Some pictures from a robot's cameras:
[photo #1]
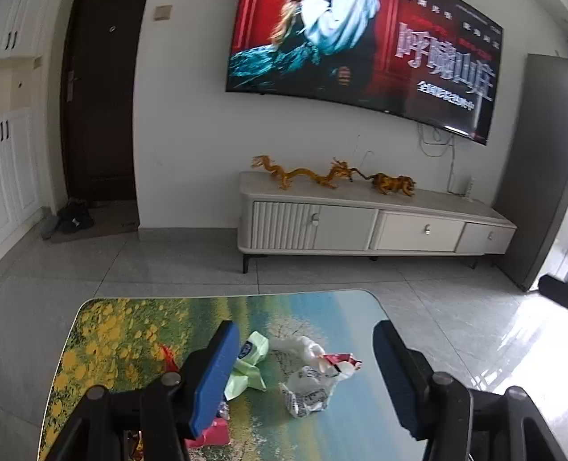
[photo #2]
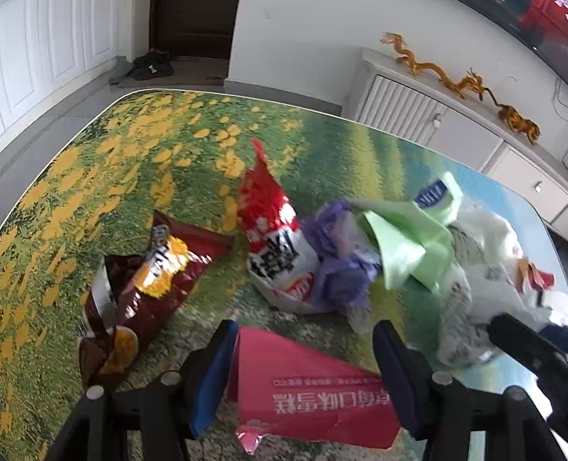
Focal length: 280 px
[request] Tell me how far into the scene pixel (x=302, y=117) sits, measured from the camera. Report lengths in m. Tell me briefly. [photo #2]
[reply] The camera depth at pixel (x=302, y=117) is 0.27 m.
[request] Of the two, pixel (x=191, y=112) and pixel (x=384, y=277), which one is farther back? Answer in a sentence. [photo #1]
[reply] Depth comparison of pixel (x=191, y=112) and pixel (x=384, y=277): the farther is pixel (x=384, y=277).
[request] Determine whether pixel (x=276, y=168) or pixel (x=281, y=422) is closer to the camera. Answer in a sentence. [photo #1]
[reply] Of pixel (x=276, y=168) and pixel (x=281, y=422), the lower depth value goes to pixel (x=281, y=422).
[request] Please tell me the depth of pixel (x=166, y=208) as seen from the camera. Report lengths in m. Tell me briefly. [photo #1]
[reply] The distance from the camera to pixel (x=166, y=208) is 1.41 m.
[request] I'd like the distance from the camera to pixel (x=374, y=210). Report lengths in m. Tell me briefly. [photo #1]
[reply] The distance from the camera to pixel (x=374, y=210) is 1.23 m.
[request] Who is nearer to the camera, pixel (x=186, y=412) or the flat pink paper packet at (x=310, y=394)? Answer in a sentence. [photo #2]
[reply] When pixel (x=186, y=412) and the flat pink paper packet at (x=310, y=394) are compared by distance to the camera, the closer is pixel (x=186, y=412).
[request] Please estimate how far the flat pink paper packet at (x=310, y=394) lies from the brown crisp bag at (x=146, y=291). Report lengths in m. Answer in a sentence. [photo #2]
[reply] The flat pink paper packet at (x=310, y=394) and the brown crisp bag at (x=146, y=291) are 0.08 m apart.
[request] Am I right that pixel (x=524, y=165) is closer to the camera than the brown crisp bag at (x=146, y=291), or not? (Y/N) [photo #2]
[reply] N.
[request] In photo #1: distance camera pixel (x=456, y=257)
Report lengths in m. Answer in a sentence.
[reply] As far as I can tell, pixel (x=456, y=257) is 1.65 m from the camera.
